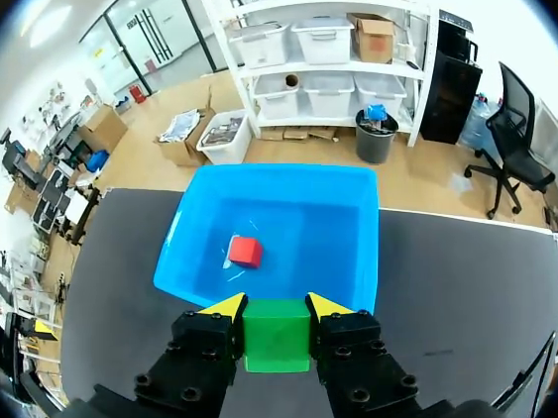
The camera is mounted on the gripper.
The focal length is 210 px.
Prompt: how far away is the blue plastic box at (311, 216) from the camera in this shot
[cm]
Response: Maybe 27.0cm.

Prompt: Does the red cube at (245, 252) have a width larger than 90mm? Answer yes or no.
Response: No.

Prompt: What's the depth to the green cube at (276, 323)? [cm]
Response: Roughly 8.6cm from the viewpoint.

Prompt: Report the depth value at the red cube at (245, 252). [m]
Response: Its depth is about 0.232m.

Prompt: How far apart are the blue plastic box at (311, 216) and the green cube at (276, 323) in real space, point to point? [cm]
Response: Approximately 19.4cm.

